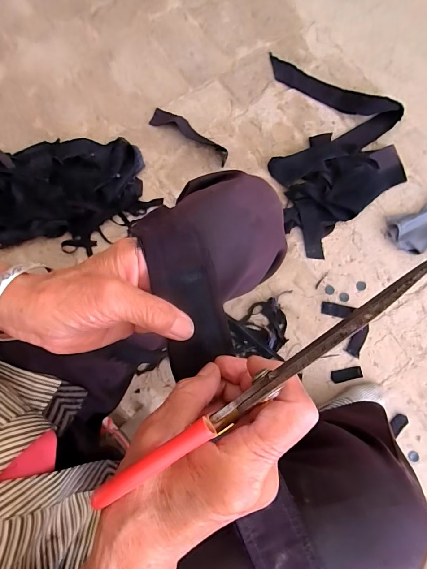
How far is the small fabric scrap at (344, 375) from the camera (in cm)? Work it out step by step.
Edges: (330, 378), (362, 371)
True span ≈ 7.2 cm
Span in pixels = √((362 − 330)² + (378 − 371)²) = 33 px
Focal length ≈ 330 px
Distance from the camera = focal length × true span ÷ span in pixels = 330 × 7.2 ÷ 33 = 72.0 cm
